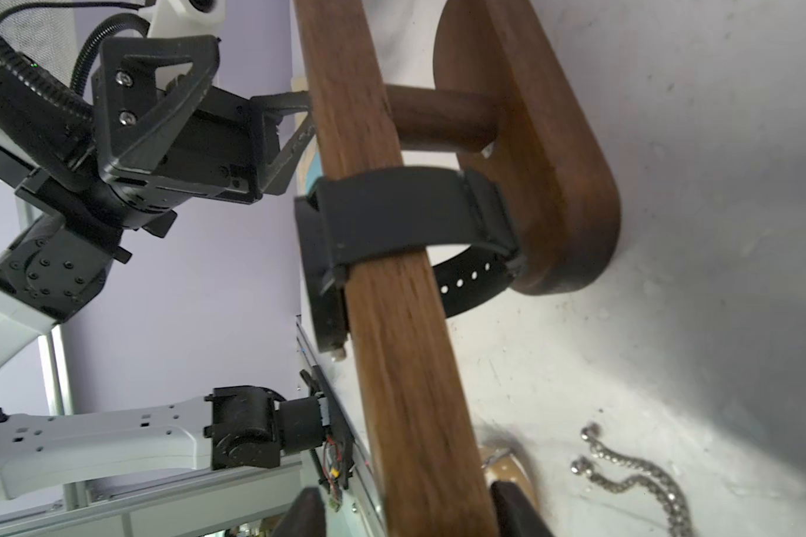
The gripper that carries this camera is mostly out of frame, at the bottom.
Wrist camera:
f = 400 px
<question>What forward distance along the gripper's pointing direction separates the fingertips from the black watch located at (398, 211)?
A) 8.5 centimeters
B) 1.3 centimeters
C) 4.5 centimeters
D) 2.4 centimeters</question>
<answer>D)</answer>
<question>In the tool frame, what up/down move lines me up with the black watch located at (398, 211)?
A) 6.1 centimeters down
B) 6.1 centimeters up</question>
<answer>B)</answer>
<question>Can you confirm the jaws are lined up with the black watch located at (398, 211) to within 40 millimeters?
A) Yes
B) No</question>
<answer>B)</answer>
